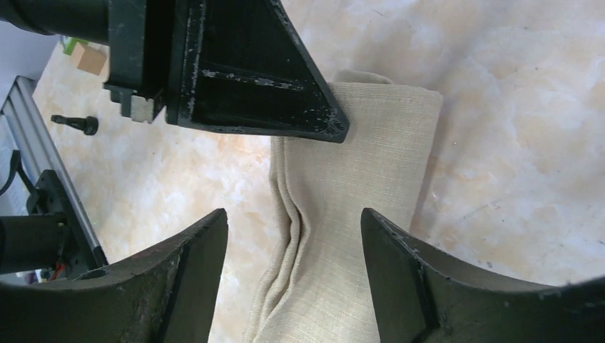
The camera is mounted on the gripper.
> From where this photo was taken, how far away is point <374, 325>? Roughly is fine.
about 190 millimeters
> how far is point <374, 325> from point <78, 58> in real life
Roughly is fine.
about 422 millimeters
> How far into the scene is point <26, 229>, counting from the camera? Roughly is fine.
about 334 millimeters
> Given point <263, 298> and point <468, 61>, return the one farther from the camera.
point <263, 298>
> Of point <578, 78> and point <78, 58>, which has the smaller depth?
point <578, 78>
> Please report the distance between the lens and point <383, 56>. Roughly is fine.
about 208 millimeters
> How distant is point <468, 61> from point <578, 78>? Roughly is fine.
about 54 millimeters
